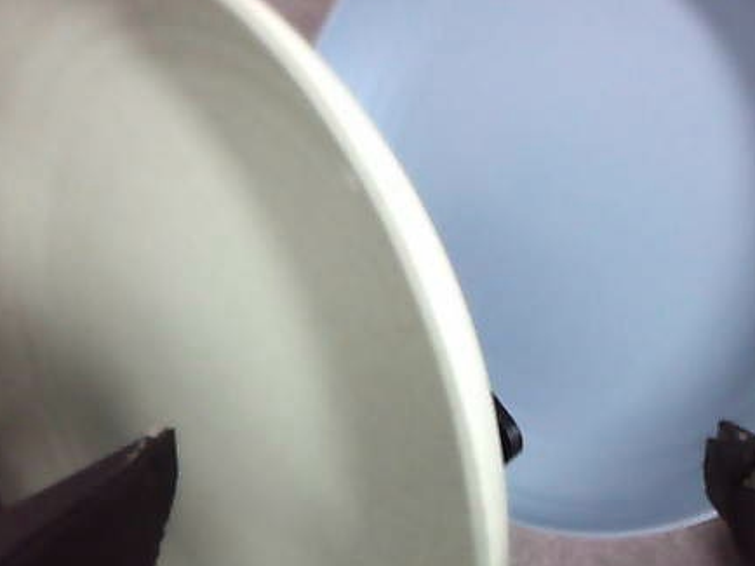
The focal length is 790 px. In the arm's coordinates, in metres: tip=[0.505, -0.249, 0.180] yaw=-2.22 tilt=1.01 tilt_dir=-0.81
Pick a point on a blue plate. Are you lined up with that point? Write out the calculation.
Blue plate: at (632, 94)
Spot straight below the gripper: (440, 460)
Gap right in the picture ≈ 0.062 m
Gap up in the picture ≈ 0.130 m
Picture right, in the arm's axes = (cos(yaw), sin(yaw)) = (cos(-2.22), sin(-2.22)) = (-0.605, -0.797)
Picture up, in the arm's axes = (-sin(yaw), cos(yaw)) = (0.797, -0.605)
Move = gap right * picture right + gap up * picture up = 0.062 * (-0.605, -0.797) + 0.130 * (0.797, -0.605) = (0.066, -0.128) m
New position = tip + move = (0.505, -0.249) + (0.066, -0.128) = (0.571, -0.377) m
Length of the move = sqrt(0.066^2 + (-0.128)^2) = 0.144 m
Lined up (within 0.02 m)? 0.144 >= 0.02, so no
